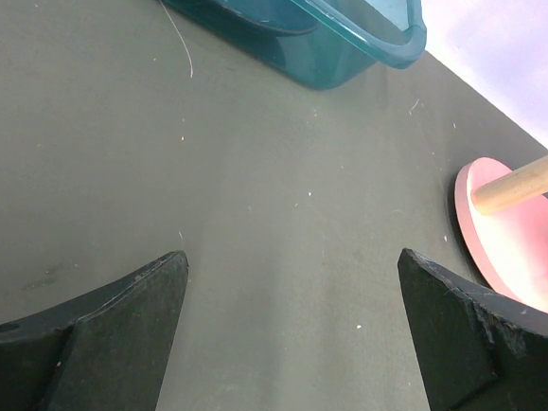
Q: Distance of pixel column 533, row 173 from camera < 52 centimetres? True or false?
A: True.
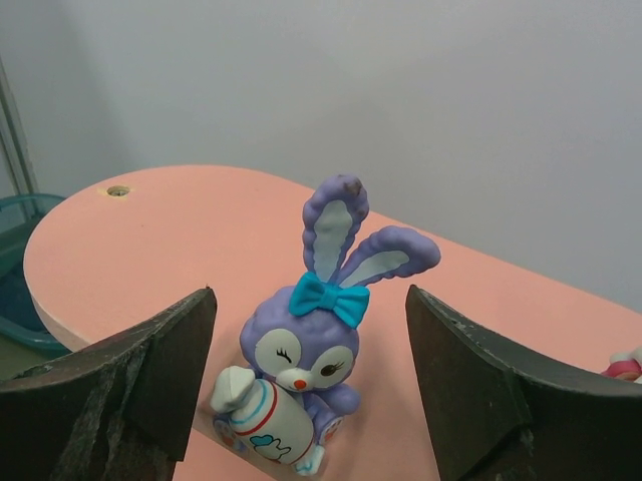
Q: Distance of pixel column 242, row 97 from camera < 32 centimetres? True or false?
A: False.
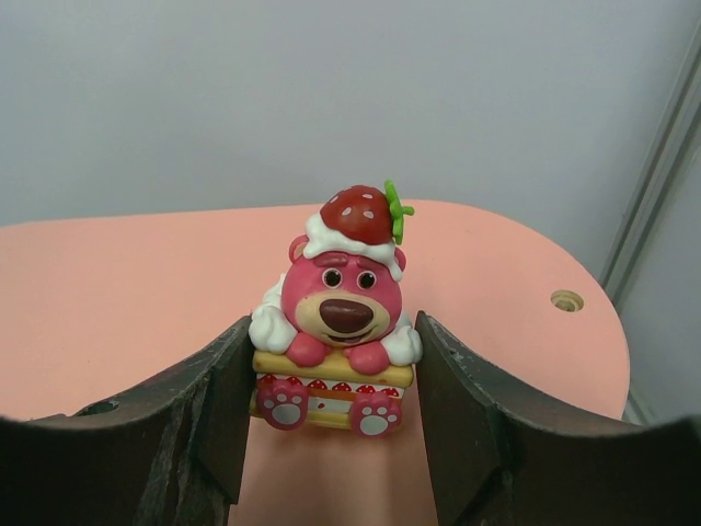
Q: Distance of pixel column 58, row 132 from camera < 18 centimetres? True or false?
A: False.
